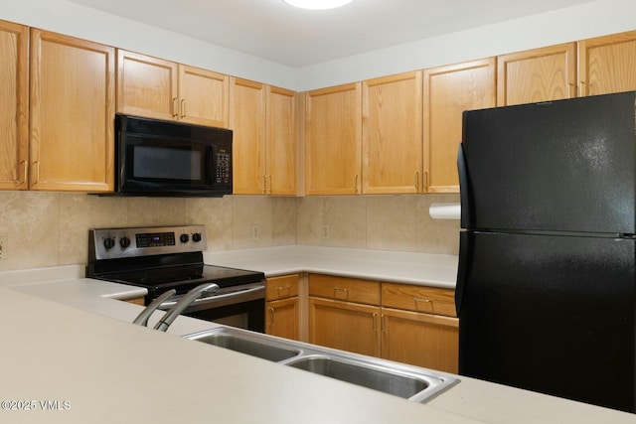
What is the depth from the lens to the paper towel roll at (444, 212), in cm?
282.1
